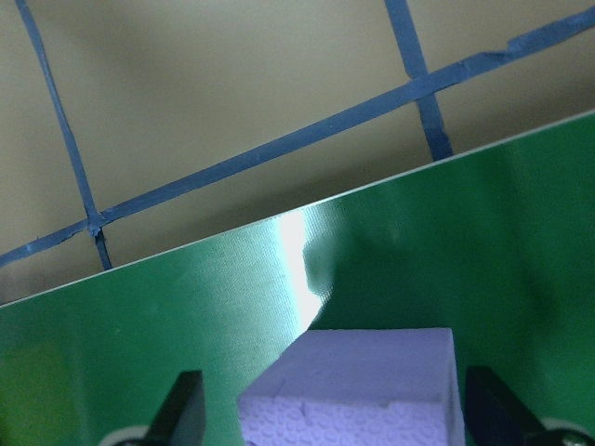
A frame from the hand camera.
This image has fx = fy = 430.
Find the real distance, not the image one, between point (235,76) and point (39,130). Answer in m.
about 0.176 m
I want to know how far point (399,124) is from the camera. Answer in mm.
about 226 mm
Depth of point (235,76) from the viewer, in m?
about 0.258 m
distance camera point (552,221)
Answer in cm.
about 14.4 cm
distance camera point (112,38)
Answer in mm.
about 290 mm
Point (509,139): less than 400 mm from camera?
yes
